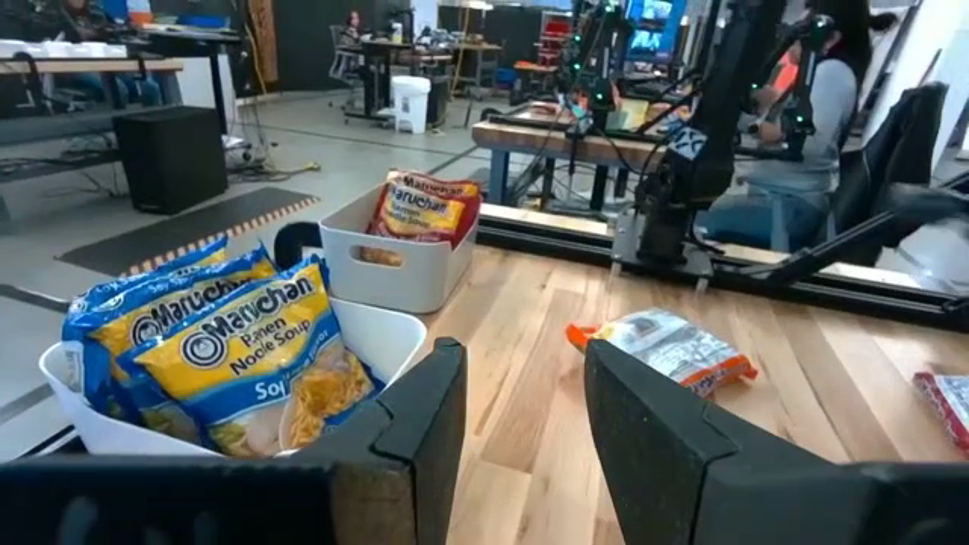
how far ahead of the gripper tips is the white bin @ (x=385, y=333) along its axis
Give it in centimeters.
22.5 centimeters
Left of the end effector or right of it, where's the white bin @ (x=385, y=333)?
left
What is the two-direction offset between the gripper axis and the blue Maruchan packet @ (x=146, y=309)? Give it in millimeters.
left 203 millimeters, down 56 millimeters
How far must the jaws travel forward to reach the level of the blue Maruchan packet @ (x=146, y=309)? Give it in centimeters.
15.4 centimeters
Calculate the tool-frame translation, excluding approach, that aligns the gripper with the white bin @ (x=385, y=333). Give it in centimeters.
left 8.6 centimeters, down 10.6 centimeters
